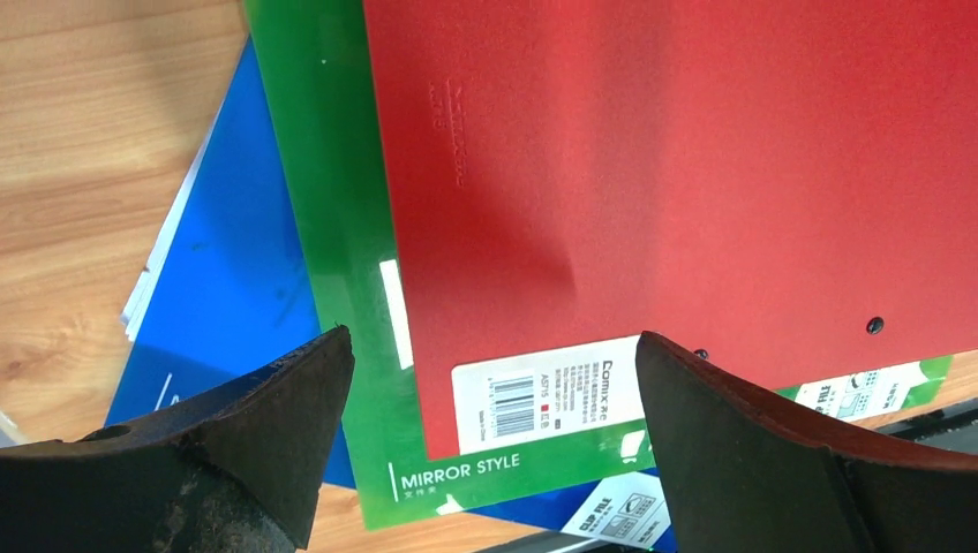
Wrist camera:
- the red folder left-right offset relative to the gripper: Right: 6.1 centimeters.
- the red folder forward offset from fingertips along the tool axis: 4.8 centimeters.
